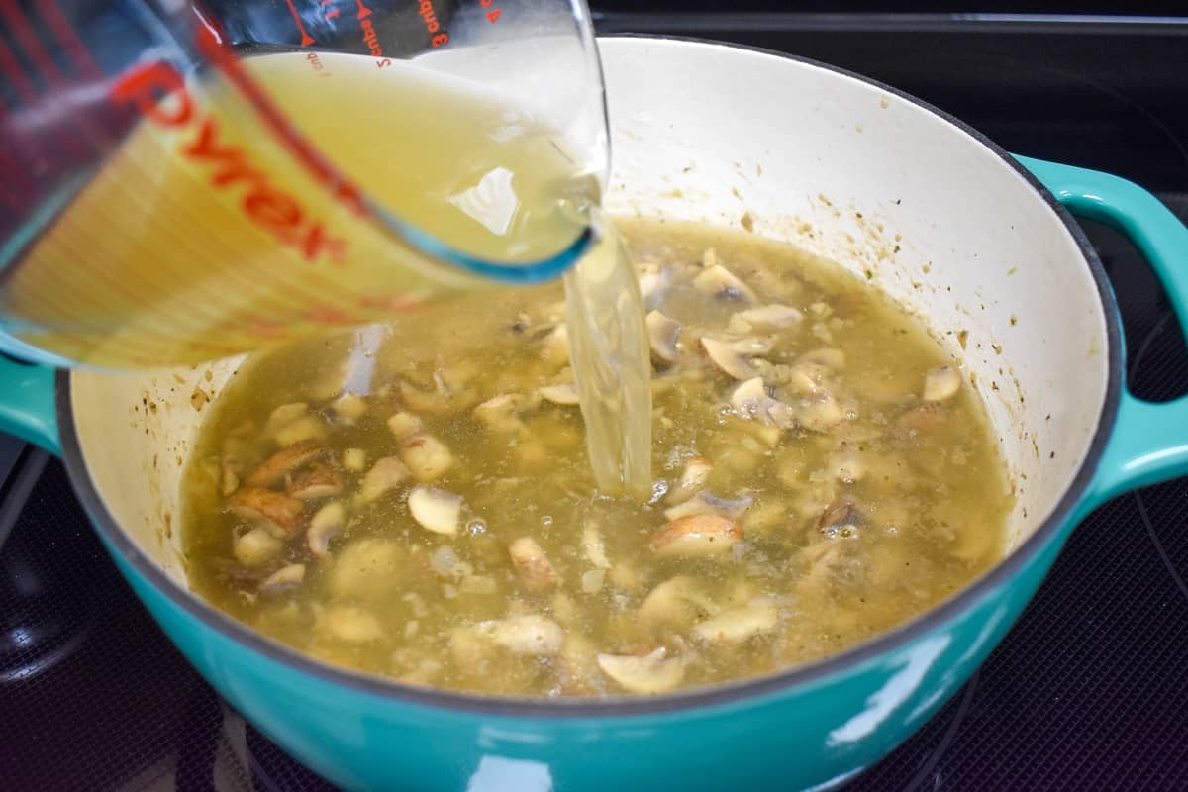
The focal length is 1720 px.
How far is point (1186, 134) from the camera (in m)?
0.692
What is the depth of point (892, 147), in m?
0.624
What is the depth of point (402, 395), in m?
0.616
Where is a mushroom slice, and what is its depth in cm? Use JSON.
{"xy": [696, 537], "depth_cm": 54.8}
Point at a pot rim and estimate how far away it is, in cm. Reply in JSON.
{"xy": [690, 696], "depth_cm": 40.5}
